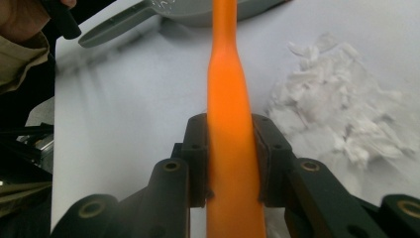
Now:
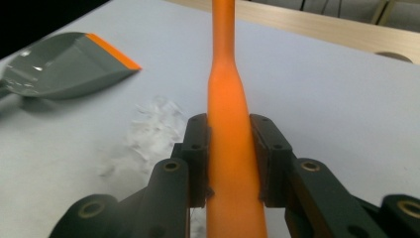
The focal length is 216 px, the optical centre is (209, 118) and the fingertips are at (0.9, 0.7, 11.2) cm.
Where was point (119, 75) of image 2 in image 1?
[266, 3]
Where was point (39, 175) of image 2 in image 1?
[174, 105]
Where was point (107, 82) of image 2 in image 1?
[251, 11]
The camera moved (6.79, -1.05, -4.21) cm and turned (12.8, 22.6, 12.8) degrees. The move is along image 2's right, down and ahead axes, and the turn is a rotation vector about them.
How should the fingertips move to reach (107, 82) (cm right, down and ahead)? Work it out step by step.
Match in image 1: (251, 11)
Lens distortion: small
Corrected for the turn = (251, 11) rotated by (-12.8, -22.6, -12.8) degrees = (147, 68)
Disparity in x = 147 - 107 = 40 px
Pixels from centre = 147 - 209 = -62 px
Depth = (focal length * move right - pixels from centre * move ahead) / disparity = (216 * 6.79 - (-62) * (-4.21)) / 40 = (1466.64 - 261.02) / 40 = 1205.62 / 40 = 30.1 cm
Right of the camera = (x - centre x) * depth / focal length = (107 - 209) * 30.1 / 216 = -14.2 cm
Down from the camera = (y - centre y) * depth / focal length = (82 - 118) * 30.1 / 216 = -5.0 cm
Offset = (right, down, depth) - fingertips = (-14.2, -5.0, 30.1) - (0.9, 0.7, 11.2) = (-15.1, -5.7, 18.9) cm
If I closed now, would that point be between the fingertips? no
